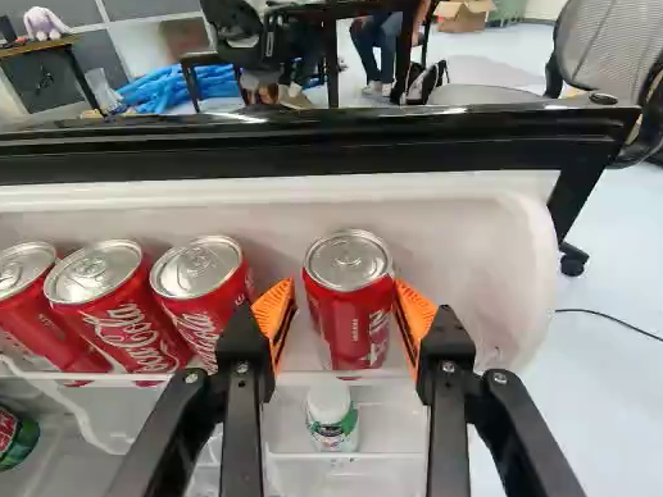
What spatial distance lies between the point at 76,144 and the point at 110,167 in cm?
2.0

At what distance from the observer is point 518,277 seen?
17.2 cm

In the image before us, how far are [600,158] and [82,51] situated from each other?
3622 millimetres

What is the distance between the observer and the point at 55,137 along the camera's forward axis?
0.176 meters

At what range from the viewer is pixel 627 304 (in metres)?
0.990

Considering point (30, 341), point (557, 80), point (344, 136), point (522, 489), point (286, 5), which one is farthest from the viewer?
point (286, 5)

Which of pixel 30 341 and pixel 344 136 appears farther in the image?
pixel 30 341

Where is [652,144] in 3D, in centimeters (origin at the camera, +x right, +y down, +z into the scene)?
(81.8, -26.6, 72.4)

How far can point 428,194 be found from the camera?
0.576 ft

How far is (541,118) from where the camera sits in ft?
0.507

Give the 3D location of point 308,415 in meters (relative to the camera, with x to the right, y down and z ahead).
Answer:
(-0.021, 0.159, 0.297)

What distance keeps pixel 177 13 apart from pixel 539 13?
6349mm

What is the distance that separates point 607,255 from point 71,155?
1.580 meters

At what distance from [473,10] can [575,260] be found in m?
5.842

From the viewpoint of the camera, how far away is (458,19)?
5.036 m

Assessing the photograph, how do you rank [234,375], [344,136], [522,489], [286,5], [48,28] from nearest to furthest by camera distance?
[522,489] → [234,375] → [344,136] → [286,5] → [48,28]

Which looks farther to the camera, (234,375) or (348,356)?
(348,356)

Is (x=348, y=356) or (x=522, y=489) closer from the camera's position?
(x=522, y=489)

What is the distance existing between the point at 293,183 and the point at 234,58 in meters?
2.368

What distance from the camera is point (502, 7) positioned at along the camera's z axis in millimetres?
5332

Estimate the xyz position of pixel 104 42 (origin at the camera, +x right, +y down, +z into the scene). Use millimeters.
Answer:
(-1953, -1774, 2613)

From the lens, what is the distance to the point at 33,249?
0.688 ft

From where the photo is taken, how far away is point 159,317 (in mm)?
207
